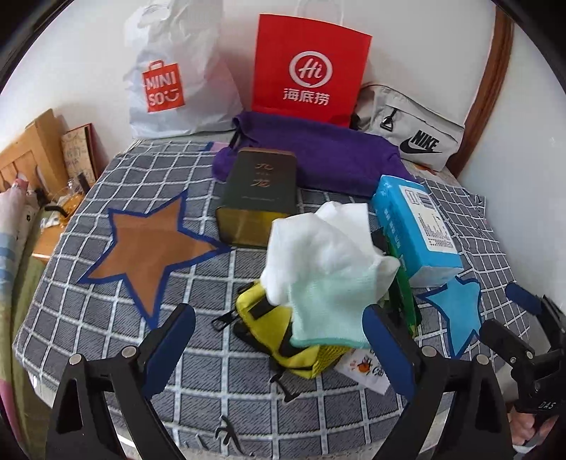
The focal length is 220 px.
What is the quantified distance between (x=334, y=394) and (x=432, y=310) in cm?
16.5

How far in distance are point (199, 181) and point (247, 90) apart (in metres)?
0.327

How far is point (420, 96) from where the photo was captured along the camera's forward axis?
0.431 meters

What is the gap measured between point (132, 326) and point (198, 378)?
0.278 ft

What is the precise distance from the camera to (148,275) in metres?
0.205

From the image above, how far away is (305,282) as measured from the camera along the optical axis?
15.8 centimetres

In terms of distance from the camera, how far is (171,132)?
0.366 metres

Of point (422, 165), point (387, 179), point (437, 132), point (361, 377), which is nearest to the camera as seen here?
point (361, 377)

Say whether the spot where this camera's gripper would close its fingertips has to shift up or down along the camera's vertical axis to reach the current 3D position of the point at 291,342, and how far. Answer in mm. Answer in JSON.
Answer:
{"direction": "down", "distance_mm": 45}

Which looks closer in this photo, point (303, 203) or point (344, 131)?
point (303, 203)

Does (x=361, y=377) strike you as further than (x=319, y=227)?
Yes

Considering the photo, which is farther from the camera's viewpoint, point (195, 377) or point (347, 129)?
point (347, 129)

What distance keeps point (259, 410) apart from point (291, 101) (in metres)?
0.511

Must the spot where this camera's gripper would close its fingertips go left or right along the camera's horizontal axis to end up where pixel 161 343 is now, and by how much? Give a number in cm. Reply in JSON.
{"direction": "left", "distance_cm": 4.6}

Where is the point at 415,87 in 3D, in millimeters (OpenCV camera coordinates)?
(395, -459, 411)

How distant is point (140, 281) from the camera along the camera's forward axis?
0.199 m

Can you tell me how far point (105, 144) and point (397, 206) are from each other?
2.742ft

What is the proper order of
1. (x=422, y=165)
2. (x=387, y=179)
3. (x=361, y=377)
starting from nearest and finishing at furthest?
(x=361, y=377)
(x=387, y=179)
(x=422, y=165)

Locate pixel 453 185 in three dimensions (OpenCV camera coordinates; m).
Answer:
(0.499, -0.173, 0.459)

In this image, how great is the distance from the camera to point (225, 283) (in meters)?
0.216

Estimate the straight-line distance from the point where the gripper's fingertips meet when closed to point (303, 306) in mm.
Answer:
37

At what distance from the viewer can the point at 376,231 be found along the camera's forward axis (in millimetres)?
268

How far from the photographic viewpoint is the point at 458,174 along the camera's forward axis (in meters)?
0.577

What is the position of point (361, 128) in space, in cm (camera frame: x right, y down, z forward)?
(20.6, -29.5, 46.3)

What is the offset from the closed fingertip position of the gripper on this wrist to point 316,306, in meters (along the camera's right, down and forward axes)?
(0.028, 0.011, 0.028)

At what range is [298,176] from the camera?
30.3 centimetres

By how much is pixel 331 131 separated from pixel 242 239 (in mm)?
347
